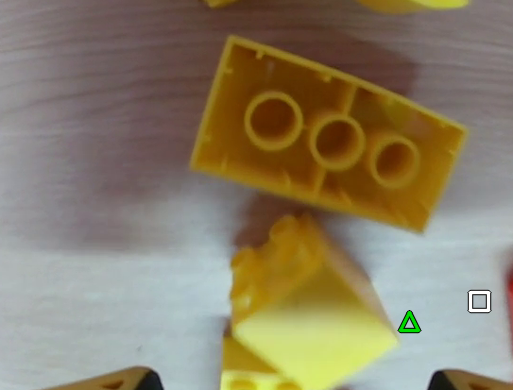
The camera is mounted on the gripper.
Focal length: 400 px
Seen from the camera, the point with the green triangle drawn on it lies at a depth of 0.140 m.
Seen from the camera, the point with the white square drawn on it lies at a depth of 0.139 m.
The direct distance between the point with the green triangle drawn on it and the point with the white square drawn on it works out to 0.032 m.
